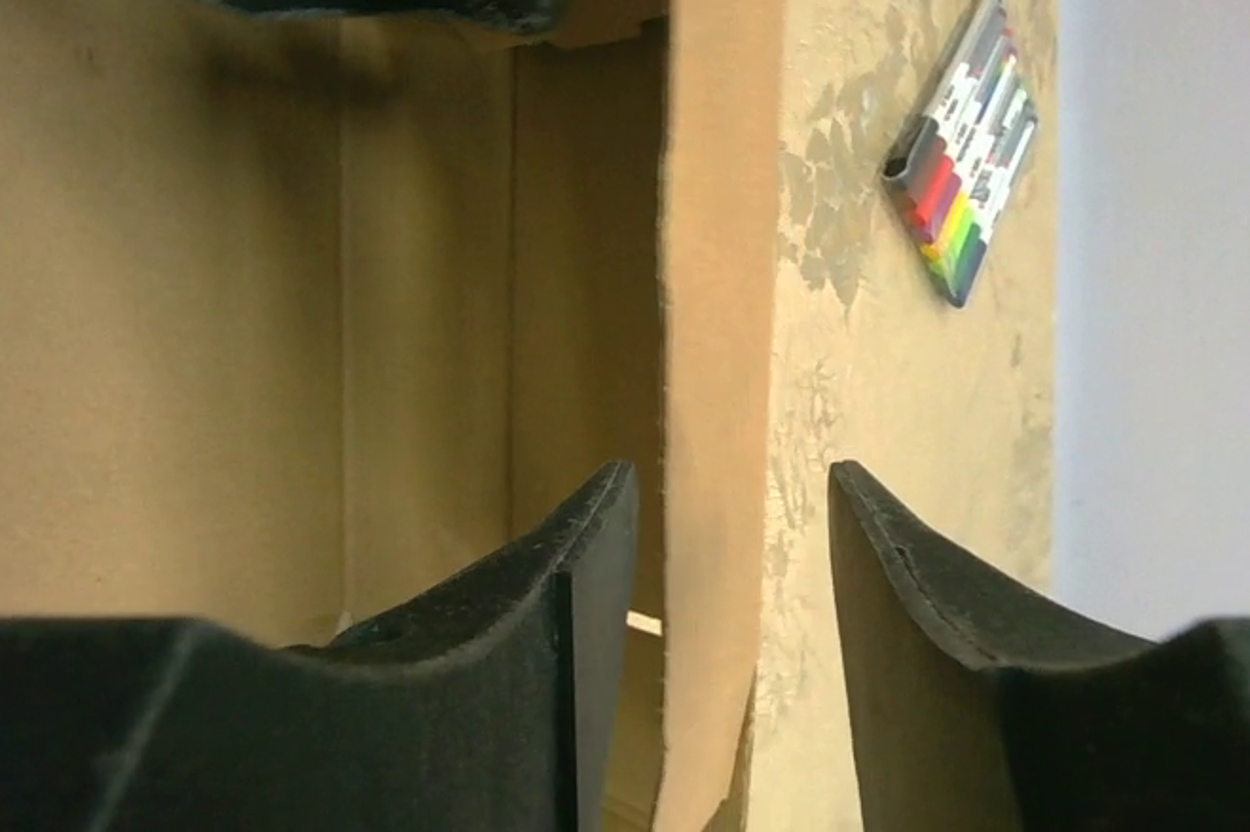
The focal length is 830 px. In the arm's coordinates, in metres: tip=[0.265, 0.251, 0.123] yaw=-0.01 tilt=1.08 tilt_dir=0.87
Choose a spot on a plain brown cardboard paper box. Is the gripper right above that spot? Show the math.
Plain brown cardboard paper box: at (302, 338)
Going straight down, the gripper lands at: (676, 462)
Error right in the image ~ -0.027 m
Error up in the image ~ 0.021 m
Image right, in the arm's axes = (cos(yaw), sin(yaw)) = (cos(-0.01), sin(-0.01)) = (1.000, -0.010)
Image up, in the arm's axes = (-sin(yaw), cos(yaw)) = (0.010, 1.000)
Move = error right * image right + error up * image up = -0.027 * (1.000, -0.010) + 0.021 * (0.010, 1.000) = (-0.027, 0.021) m
Target = tip + move = (0.265, 0.251) + (-0.027, 0.021) = (0.238, 0.272) m
Distance to move = sqrt((-0.027)**2 + 0.021**2) = 0.034 m
Lined up (within 0.02 m)? 0.034 >= 0.02, so no
